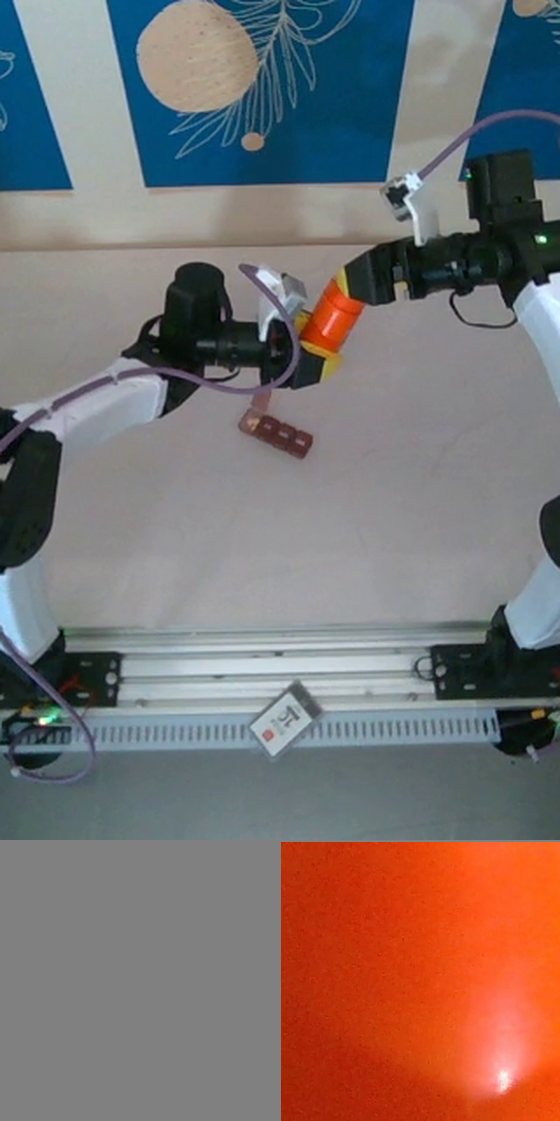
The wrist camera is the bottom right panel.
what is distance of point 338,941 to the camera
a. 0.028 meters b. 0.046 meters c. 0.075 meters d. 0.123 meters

b.

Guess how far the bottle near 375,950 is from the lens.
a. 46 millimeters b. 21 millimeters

a.

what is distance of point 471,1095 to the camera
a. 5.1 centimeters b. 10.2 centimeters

a.

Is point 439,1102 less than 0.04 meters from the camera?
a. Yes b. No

b.

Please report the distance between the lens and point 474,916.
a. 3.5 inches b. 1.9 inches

b.

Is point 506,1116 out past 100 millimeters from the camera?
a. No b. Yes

a.

